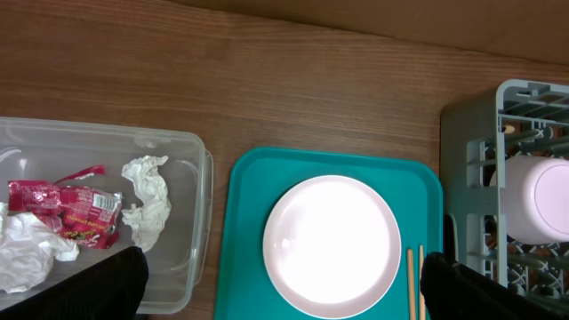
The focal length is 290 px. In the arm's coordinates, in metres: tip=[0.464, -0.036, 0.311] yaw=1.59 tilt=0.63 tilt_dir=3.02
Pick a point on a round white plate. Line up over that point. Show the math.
Round white plate: at (332, 239)
Spot straight below the gripper: (261, 222)
Offset right in the picture ≈ 0.099 m
Offset up in the picture ≈ -0.023 m
Picture right, in the arm's axes = (cos(yaw), sin(yaw)) = (cos(1.59), sin(1.59)) = (-0.019, 1.000)
Picture up, in the arm's axes = (-sin(yaw), cos(yaw)) = (-1.000, -0.019)
Move = offset right × picture right + offset up × picture up = 0.099 × (-0.019, 1.000) + (-0.023) × (-1.000, -0.019) = (0.021, 0.099) m
Target = tip + move = (0.464, -0.036) + (0.021, 0.099) = (0.485, 0.063) m
Length of the move = √(0.021² + 0.099²) = 0.101 m
Lined up before moving (within 0.02 m)? 0.101 ≥ 0.02, so no
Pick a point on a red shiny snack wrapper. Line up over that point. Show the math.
Red shiny snack wrapper: at (76, 209)
Spot straight below the gripper: (261, 222)
Offset right in the picture ≈ -0.238 m
Offset up in the picture ≈ 0.015 m
Picture right, in the arm's axes = (cos(yaw), sin(yaw)) = (cos(1.59), sin(1.59)) = (-0.019, 1.000)
Picture up, in the arm's axes = (-sin(yaw), cos(yaw)) = (-1.000, -0.019)
Move = offset right × picture right + offset up × picture up = -0.238 × (-0.019, 1.000) + 0.015 × (-1.000, -0.019) = (-0.010, -0.238) m
Target = tip + move = (0.464, -0.036) + (-0.010, -0.238) = (0.454, -0.274) m
Length of the move = √((-0.010)² + (-0.238)²) = 0.238 m
Lined up before moving (within 0.02 m)? 0.238 ≥ 0.02, so no
